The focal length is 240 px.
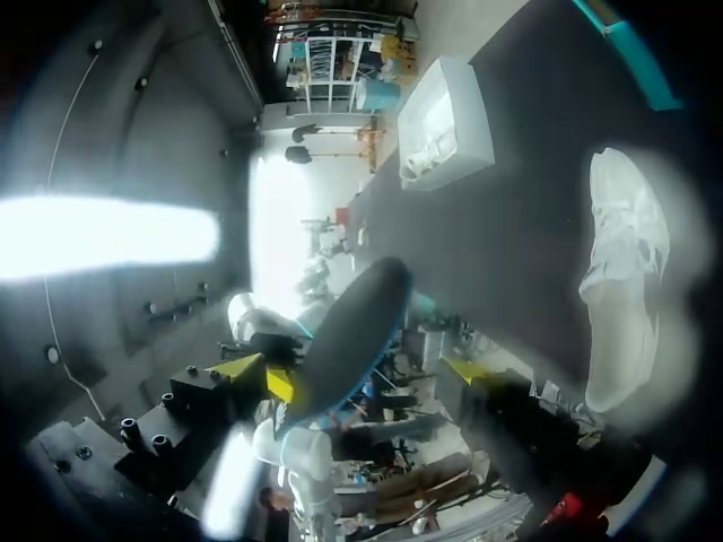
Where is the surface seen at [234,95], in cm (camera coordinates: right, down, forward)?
(-227.7, -342.2, 318.3)

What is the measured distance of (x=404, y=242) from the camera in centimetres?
107.0

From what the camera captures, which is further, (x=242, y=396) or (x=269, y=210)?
(x=269, y=210)

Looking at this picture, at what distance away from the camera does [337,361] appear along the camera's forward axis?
0.553 ft

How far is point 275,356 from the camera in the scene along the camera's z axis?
0.302m

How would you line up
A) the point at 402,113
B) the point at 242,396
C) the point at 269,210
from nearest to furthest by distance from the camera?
the point at 242,396 < the point at 402,113 < the point at 269,210

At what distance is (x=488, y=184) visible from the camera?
1.454 feet

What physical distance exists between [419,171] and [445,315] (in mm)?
1644

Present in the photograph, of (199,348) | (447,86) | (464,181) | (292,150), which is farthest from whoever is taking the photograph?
(292,150)

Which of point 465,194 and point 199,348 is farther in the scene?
point 199,348

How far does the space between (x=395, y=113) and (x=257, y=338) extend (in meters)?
3.926

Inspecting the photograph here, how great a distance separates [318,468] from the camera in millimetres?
424

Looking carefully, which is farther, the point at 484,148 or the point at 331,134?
the point at 331,134

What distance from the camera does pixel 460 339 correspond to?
5.971ft

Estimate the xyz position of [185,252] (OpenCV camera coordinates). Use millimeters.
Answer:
(-2551, -330, 2979)

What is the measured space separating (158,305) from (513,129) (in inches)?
138.33

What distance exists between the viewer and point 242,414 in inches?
3.24

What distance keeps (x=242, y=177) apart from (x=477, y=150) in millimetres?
5167

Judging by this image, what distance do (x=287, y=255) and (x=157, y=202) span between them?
2.867 m

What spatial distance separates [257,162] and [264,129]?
826 mm

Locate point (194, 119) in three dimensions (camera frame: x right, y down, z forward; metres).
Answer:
(-2.615, -2.558, 2.656)

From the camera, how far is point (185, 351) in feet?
9.039

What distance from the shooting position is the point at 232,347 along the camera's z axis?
0.904 ft
